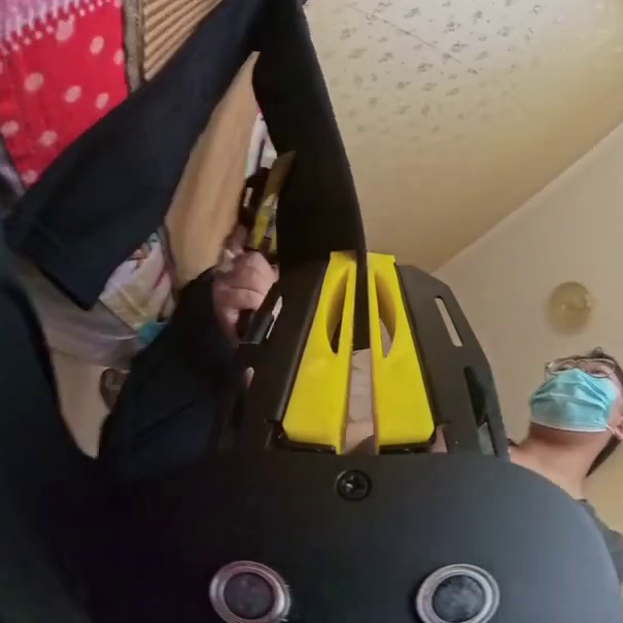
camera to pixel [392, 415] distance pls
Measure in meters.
0.068 m
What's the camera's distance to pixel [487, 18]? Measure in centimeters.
79.5 cm
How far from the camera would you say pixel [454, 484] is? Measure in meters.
0.048 m
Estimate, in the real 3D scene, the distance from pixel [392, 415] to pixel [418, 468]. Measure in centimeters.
1.7 cm
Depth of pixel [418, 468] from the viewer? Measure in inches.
2.1 in
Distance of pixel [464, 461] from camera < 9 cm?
yes
